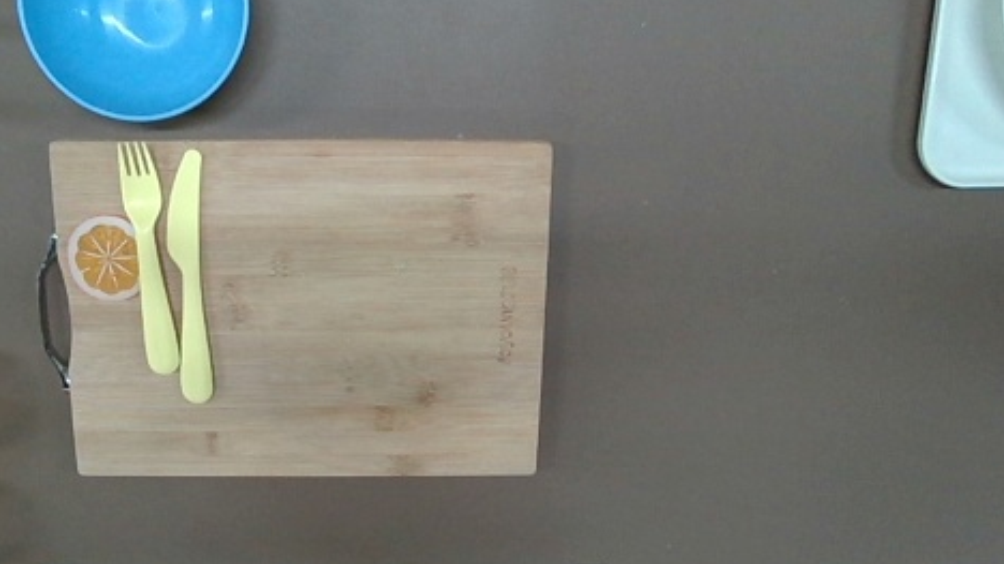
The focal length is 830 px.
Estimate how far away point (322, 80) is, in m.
0.55
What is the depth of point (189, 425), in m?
0.59
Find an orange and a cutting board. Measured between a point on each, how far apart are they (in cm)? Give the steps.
Orange: pixel (104, 262), depth ≈ 55.9 cm
Cutting board: pixel (376, 266), depth ≈ 56.4 cm
Offset across the image ≈ 18.3 cm
Depth offset = 56.4 − 55.9 = 0.5 cm
Distance = √(offset across the image² + depth offset²) = √(18.3² + 0.5²) = 18.3 cm
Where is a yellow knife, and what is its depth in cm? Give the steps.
Location: (185, 198)
Edges: (181, 160), (195, 402)
Apparent size = √((195 − 181)² + (402 − 160)²) = 242 px
Real size ≈ 16.7 cm
Distance = focal length × real size ÷ apparent size = 830 × 16.7 ÷ 242 = 57.3 cm
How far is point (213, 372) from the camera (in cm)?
57.9
